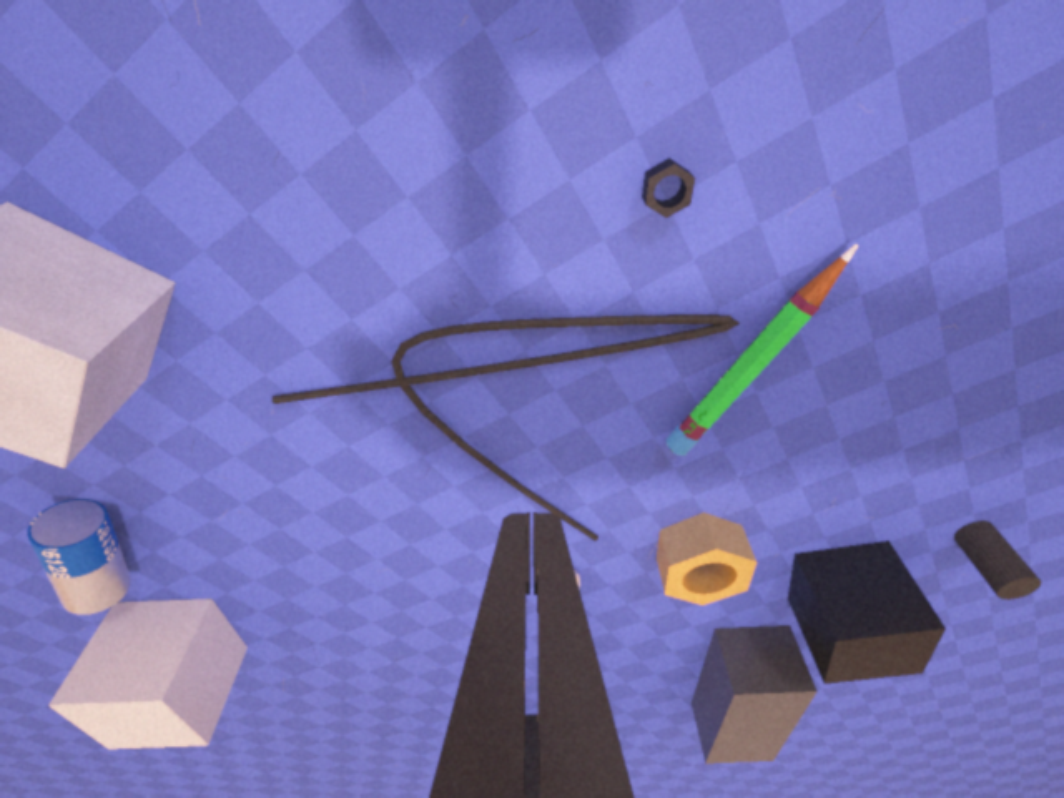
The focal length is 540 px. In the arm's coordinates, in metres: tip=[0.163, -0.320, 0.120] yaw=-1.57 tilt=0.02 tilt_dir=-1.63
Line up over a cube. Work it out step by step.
Cube: pixel (68, 334)
Going straight down, the gripper lands at: (527, 327)
Error right in the image ≈ -0.118 m
Error up in the image ≈ 0.023 m
Image right, in the arm's axes = (cos(yaw), sin(yaw)) = (cos(-1.57), sin(-1.57)) = (0.001, -1.000)
Image up, in the arm's axes = (-sin(yaw), cos(yaw)) = (1.000, 0.001)
Move = error right * image right + error up * image up = -0.118 * (0.001, -1.000) + 0.023 * (1.000, 0.001) = (0.023, 0.118) m
Goal = tip + move = (0.163, -0.320) + (0.023, 0.118) = (0.186, -0.202) m
Distance to move = sqrt(0.023^2 + 0.118^2) = 0.120 m
Already lined up (within 0.02 m)? 0.120 >= 0.02, so no
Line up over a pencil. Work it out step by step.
Pencil: pixel (757, 356)
Going straight down, the gripper lands at: (527, 327)
Error right in the image ≈ 0.078 m
Error up in the image ≈ -0.007 m
Image right, in the arm's axes = (cos(yaw), sin(yaw)) = (cos(-1.57), sin(-1.57)) = (0.001, -1.000)
Image up, in the arm's axes = (-sin(yaw), cos(yaw)) = (1.000, 0.001)
Move = error right * image right + error up * image up = 0.078 * (0.001, -1.000) + (-0.007) * (1.000, 0.001) = (-0.007, -0.078) m
Goal = tip + move = (0.163, -0.320) + (-0.007, -0.078) = (0.156, -0.398) m
Distance to move = sqrt((-0.007)^2 + (-0.078)^2) = 0.078 m
Already lined up (within 0.02 m)? 0.078 >= 0.02, so no
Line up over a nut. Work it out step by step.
Nut: pixel (674, 201)
Going straight down, the gripper lands at: (527, 327)
Error right in the image ≈ 0.042 m
Error up in the image ≈ 0.044 m
Image right, in the arm's axes = (cos(yaw), sin(yaw)) = (cos(-1.57), sin(-1.57)) = (0.001, -1.000)
Image up, in the arm's axes = (-sin(yaw), cos(yaw)) = (1.000, 0.001)
Move = error right * image right + error up * image up = 0.042 * (0.001, -1.000) + 0.044 * (1.000, 0.001) = (0.044, -0.042) m
Goal = tip + move = (0.163, -0.320) + (0.044, -0.042) = (0.207, -0.362) m
Distance to move = sqrt(0.044^2 + (-0.042)^2) = 0.061 m
Already lined up (within 0.02 m)? 0.061 >= 0.02, so no
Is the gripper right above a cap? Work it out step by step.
Cap: pixel (996, 561)
Going straight down, the gripper lands at: (527, 327)
Error right in the image ≈ 0.208 m
Error up in the image ≈ -0.110 m
Image right, in the arm's axes = (cos(yaw), sin(yaw)) = (cos(-1.57), sin(-1.57)) = (0.001, -1.000)
Image up, in the arm's axes = (-sin(yaw), cos(yaw)) = (1.000, 0.001)
Move = error right * image right + error up * image up = 0.208 * (0.001, -1.000) + (-0.110) * (1.000, 0.001) = (-0.110, -0.208) m
Goal = tip + move = (0.163, -0.320) + (-0.110, -0.208) = (0.053, -0.528) m
Distance to move = sqrt((-0.110)^2 + (-0.208)^2) = 0.235 m
Lined up (within 0.02 m)? 0.235 >= 0.02, so no
